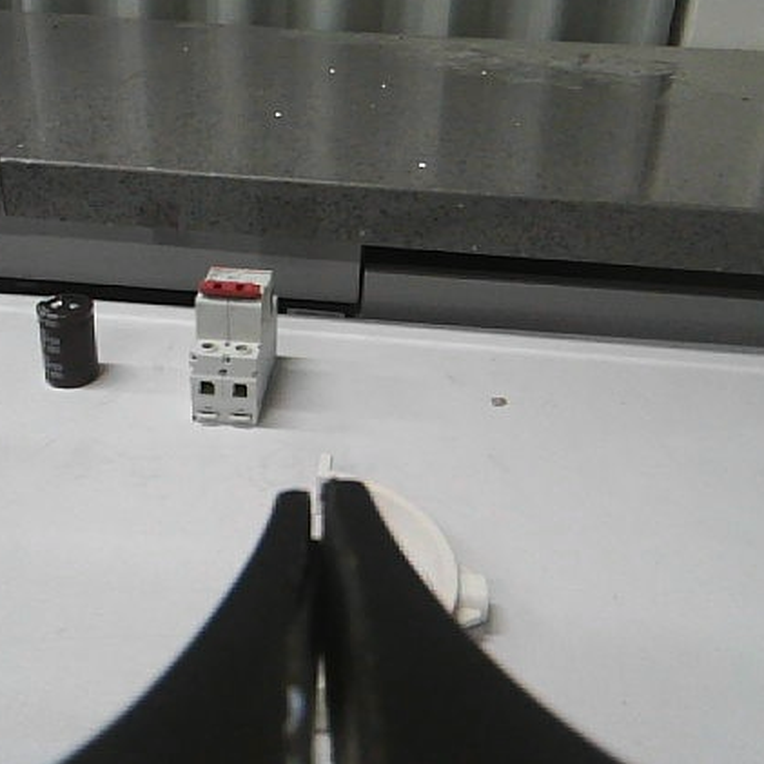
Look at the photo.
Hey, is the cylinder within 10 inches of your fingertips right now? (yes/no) no
